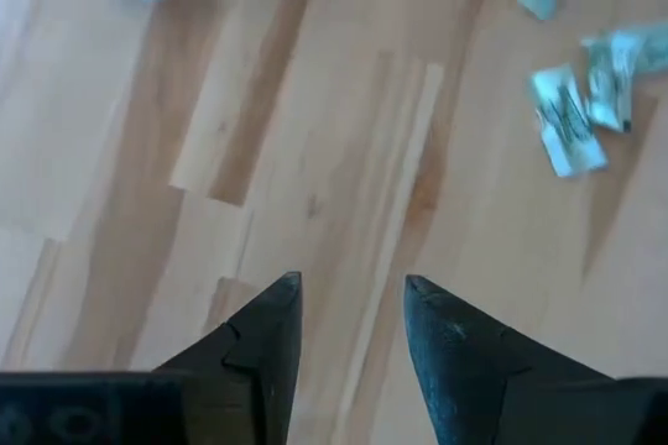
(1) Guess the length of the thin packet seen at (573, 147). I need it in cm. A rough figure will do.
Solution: 6 cm
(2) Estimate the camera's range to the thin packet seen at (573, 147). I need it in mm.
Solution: 224 mm
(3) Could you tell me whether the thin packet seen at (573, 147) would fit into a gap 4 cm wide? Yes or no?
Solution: yes
